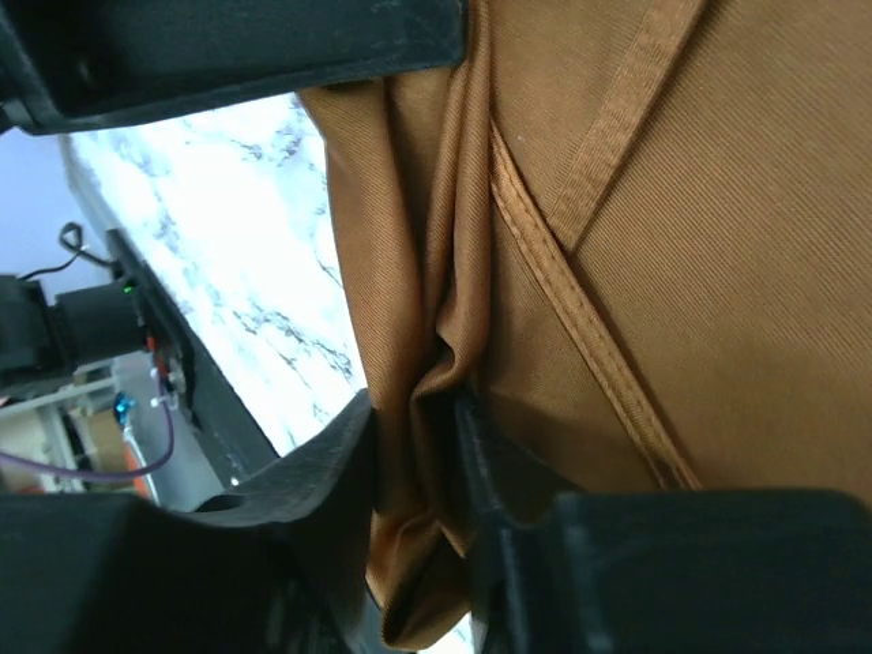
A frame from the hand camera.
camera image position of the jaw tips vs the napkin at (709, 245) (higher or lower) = lower
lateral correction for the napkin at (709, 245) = right 5.3cm
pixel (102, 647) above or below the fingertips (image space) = below
